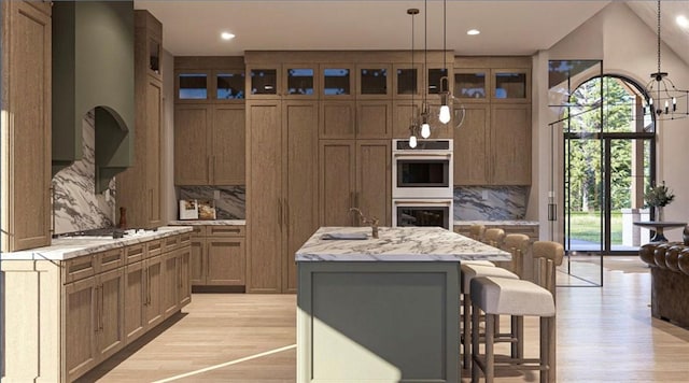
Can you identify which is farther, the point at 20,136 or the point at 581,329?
the point at 581,329

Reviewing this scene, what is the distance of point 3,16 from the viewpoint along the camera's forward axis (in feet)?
10.3

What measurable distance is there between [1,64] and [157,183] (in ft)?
8.18

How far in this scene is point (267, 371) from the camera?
12.4 ft

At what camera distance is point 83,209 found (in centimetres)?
482

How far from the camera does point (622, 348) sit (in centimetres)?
432

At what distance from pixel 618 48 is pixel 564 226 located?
16.6 feet

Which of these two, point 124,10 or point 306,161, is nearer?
point 124,10

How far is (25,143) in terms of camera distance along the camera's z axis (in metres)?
3.31

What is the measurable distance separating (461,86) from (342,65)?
1542mm

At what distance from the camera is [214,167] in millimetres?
7133

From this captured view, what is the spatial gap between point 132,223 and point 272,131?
212cm

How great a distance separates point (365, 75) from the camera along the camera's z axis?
22.4ft

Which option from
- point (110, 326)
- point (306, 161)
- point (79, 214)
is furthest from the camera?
point (306, 161)

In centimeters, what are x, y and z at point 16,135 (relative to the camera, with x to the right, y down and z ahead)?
(-189, -33, 322)

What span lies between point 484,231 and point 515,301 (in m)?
1.67

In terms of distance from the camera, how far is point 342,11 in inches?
210

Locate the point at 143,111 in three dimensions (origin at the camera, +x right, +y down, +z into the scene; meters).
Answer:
(-1.91, -0.76, 5.29)

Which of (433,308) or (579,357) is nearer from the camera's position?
(433,308)

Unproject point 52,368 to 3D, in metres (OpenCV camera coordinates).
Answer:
(-1.66, 1.01, 3.17)

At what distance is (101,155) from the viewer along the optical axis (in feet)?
16.3

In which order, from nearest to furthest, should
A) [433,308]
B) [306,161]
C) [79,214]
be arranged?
1. [433,308]
2. [79,214]
3. [306,161]

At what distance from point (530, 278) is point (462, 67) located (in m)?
2.73
